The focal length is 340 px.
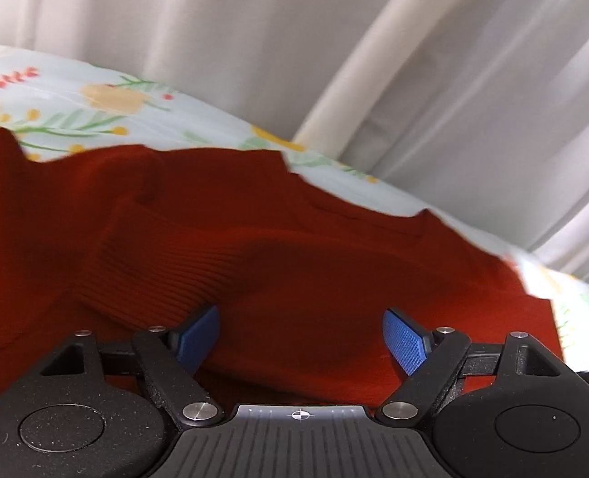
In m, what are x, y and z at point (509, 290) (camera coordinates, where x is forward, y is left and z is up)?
(0.299, -0.224, -0.055)

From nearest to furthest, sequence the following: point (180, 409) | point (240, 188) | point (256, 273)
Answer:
point (180, 409) → point (256, 273) → point (240, 188)

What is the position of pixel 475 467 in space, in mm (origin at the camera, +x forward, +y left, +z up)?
(42, -31, -39)

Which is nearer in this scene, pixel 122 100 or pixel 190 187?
pixel 190 187

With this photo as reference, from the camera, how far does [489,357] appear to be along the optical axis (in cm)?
8.4

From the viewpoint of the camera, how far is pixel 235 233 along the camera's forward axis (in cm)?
20.1

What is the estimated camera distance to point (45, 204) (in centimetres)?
14.6

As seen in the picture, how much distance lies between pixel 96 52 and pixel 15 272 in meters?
0.297

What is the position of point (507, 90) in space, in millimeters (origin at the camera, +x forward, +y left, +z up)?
(314, -253, 175)

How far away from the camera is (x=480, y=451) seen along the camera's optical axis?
4.5cm

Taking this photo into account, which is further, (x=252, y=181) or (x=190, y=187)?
(x=252, y=181)

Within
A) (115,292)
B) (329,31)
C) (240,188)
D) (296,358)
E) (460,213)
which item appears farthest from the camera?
(460,213)

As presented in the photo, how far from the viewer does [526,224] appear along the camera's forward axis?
46.0 centimetres

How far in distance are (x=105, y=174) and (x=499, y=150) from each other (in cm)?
43.9

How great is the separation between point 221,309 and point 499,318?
24.4cm

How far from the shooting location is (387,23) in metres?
0.251

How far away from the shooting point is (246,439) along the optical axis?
0.054m

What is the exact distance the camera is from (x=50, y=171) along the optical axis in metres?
0.164

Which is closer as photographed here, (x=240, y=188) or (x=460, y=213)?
(x=240, y=188)

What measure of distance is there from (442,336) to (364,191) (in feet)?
0.766

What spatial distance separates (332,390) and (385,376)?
0.120 ft

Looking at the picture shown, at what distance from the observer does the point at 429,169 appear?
16.01 inches

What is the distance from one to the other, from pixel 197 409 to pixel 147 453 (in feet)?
0.053
